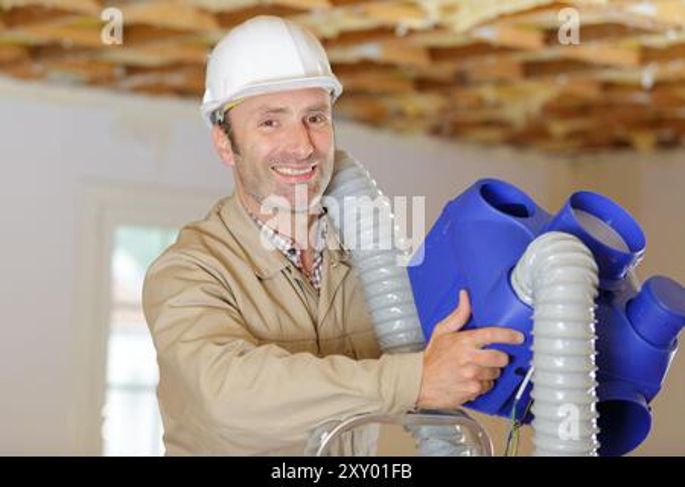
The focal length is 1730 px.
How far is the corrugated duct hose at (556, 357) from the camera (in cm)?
232.6
